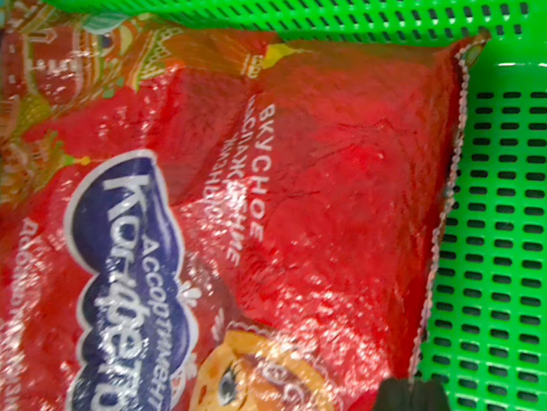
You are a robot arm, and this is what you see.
Query: Roughly how far is the surface at 372,324 from the surface at 372,253 in the actual scene?
Result: around 2.1 centimetres
Query: Is the surface at 372,253 more remote from the camera than the surface at 449,289? True or false?
Result: false
Query: Report the depth value at the surface at 372,324.
Result: around 14.9 centimetres
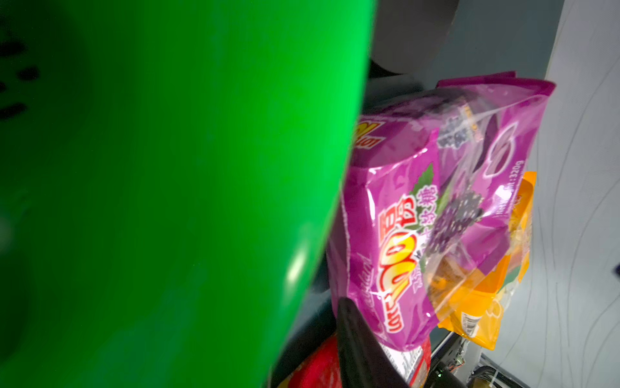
Query: Roughly how far is the surface at 406,284 from the surface at 413,286 in the actual scene?
Result: around 0.7 centimetres
Query: Is the surface at 436,140 more remote from the camera than the surface at 413,286? True or false?
Result: false
Query: Report the depth value at the surface at 303,332.
Result: around 17.2 centimetres
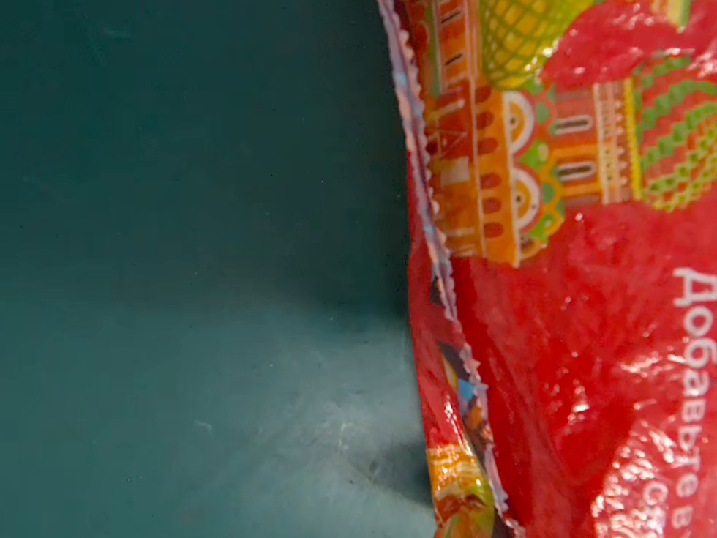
Query: Roughly how far is the surface at 53,168 from the surface at 274,218 in the actual scene?
Result: around 6.2 centimetres
Query: Is the surface at 459,193 more remote from the camera than the surface at 274,218? True or false?
Result: false
Query: Report the depth value at the surface at 500,152.
Result: around 9.3 centimetres
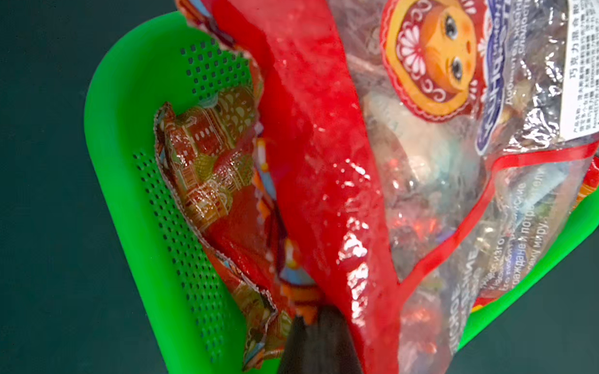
Query: Roughly how far is the surface at 240,281 from the surface at 149,371 in the actual scene?
Result: around 9.0 centimetres
Query: Is the surface at 149,371 more remote from the camera than the surface at 149,208? True or false?
Result: true
Query: Report the depth value at the surface at 151,271.
Result: around 18.7 centimetres
